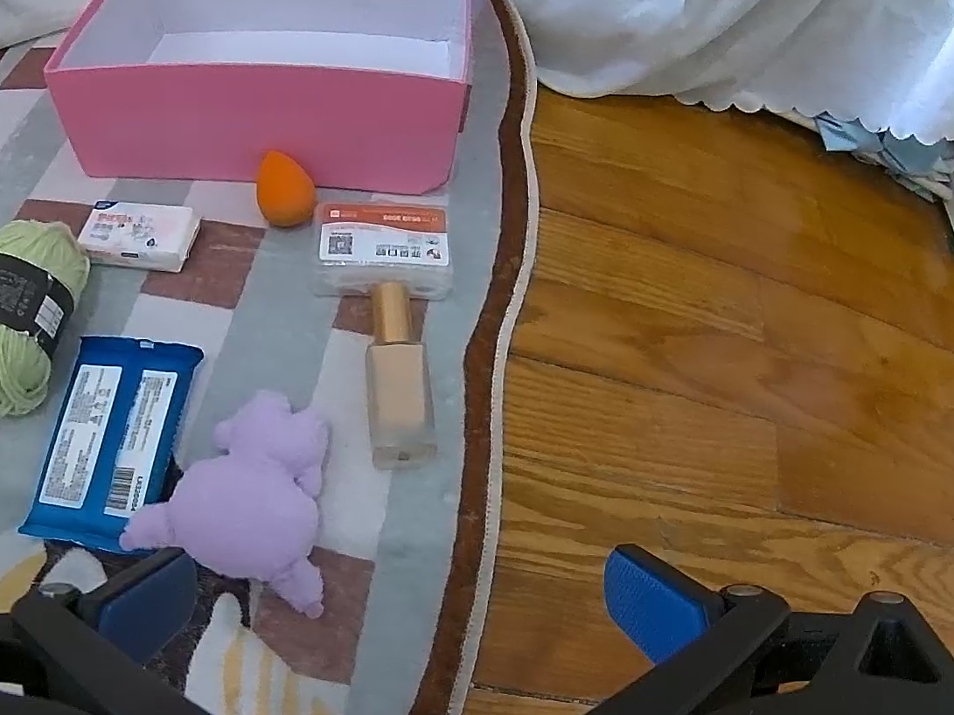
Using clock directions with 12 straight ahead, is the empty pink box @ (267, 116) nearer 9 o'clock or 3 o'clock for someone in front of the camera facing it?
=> 3 o'clock
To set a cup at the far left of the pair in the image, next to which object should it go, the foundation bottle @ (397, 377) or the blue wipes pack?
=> the blue wipes pack
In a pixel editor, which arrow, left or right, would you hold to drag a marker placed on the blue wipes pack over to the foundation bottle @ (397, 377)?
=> right
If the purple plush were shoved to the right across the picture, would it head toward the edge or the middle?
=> the middle
